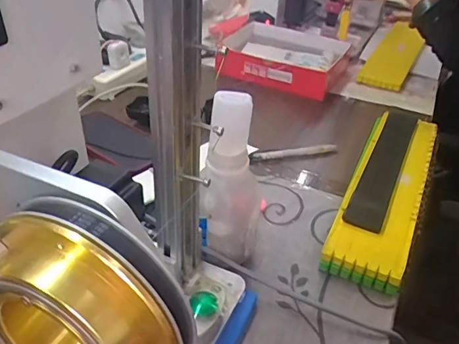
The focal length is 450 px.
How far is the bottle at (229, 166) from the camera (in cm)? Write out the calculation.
Endpoints: (230, 91), (230, 259)
True size ~ 15.9 cm
Size in the image = 259 - 91 = 168 px
Distance = focal length * true size / size in the image = 450 * 15.9 / 168 = 42.6 cm
